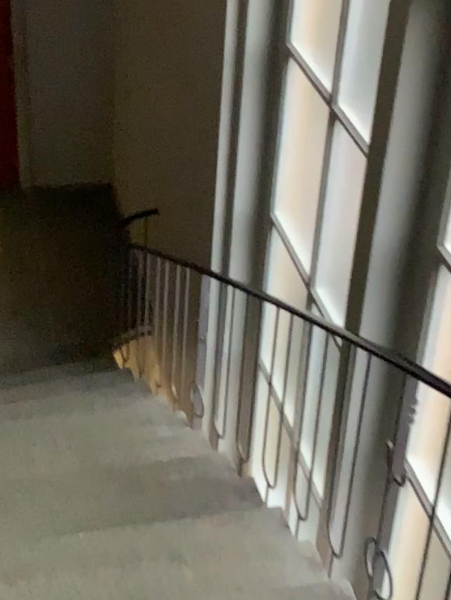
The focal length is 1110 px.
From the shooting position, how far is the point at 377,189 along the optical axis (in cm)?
342

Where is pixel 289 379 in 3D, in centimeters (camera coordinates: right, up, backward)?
(24, -30, -435)

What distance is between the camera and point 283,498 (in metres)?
4.30

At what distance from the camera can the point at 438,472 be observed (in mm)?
3290

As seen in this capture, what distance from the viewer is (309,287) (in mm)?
4663

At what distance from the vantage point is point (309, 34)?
16.1 feet

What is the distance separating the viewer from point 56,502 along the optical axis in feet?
14.8

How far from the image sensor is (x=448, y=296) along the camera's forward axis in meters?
3.53

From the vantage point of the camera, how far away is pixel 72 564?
384 cm

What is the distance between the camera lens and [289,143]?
15.3ft

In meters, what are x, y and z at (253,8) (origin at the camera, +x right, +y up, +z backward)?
(0.12, 1.26, -4.72)
